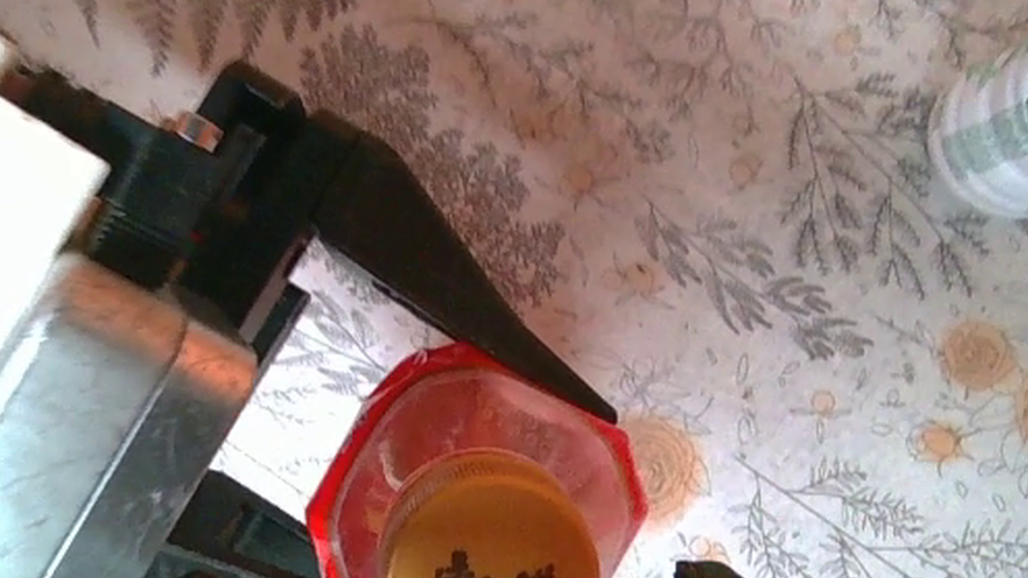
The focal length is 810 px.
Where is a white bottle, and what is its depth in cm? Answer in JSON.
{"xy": [1012, 131], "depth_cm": 27.6}
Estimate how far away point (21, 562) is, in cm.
8.3
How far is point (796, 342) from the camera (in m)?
0.325
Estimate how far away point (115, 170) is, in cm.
8.8
